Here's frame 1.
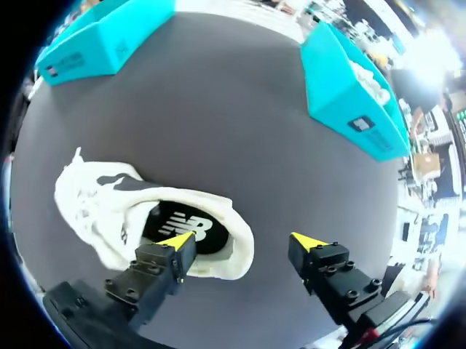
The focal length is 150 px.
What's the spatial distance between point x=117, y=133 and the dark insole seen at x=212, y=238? 214 millimeters.
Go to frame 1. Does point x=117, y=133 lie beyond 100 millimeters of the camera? Yes.
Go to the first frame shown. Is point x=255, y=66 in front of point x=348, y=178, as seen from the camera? Yes.
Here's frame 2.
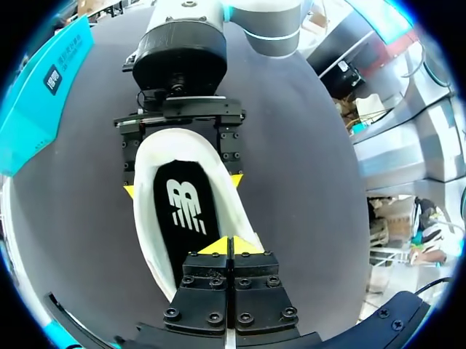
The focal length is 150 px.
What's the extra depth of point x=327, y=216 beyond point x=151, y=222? 131 millimeters.
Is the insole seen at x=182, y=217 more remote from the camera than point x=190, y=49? Yes.
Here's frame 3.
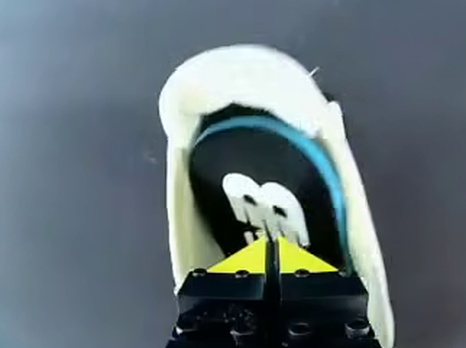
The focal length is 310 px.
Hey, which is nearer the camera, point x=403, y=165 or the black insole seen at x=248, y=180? The black insole seen at x=248, y=180.
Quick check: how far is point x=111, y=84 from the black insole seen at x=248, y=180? 160 millimeters.
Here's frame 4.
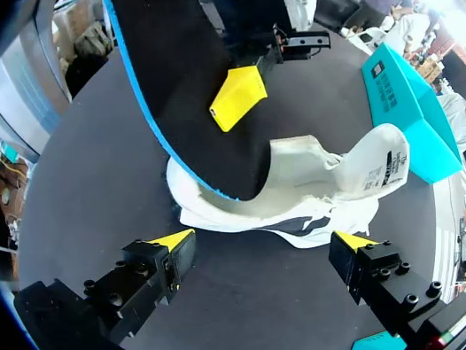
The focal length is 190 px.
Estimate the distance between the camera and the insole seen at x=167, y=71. 71 millimeters.
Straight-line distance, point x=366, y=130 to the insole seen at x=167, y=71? 427 millimeters.
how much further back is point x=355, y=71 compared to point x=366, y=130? 94 millimeters.
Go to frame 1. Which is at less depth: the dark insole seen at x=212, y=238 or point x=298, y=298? The dark insole seen at x=212, y=238.
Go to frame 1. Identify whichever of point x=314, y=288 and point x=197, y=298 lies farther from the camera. Point x=197, y=298.
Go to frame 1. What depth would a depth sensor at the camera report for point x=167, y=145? 197 millimeters.
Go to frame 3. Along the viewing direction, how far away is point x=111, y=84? 213 millimeters.
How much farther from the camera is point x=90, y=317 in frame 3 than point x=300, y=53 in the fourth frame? 94 millimeters.
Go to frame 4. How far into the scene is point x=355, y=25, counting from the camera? 1105 millimeters.
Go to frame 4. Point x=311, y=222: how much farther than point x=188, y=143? 91 millimeters.
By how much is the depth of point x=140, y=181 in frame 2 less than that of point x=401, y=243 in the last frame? 156 millimeters.
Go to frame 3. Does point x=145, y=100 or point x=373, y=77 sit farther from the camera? Point x=145, y=100.
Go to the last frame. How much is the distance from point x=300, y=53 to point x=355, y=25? 2029 millimeters.
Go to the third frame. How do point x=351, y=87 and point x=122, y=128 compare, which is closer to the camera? Point x=351, y=87.
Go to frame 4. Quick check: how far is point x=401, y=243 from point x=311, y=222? 288 millimeters.
